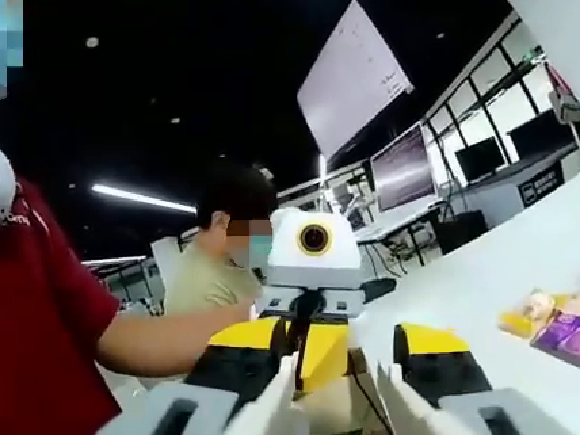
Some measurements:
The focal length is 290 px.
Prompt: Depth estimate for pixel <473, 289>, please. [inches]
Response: 14.6 inches

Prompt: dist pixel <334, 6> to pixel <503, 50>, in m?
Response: 2.508 meters

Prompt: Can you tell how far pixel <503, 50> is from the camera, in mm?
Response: 2522 millimeters

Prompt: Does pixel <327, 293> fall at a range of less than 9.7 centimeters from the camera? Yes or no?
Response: No

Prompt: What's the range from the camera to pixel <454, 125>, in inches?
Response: 168.8 inches

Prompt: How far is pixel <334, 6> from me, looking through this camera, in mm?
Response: 2045 millimeters

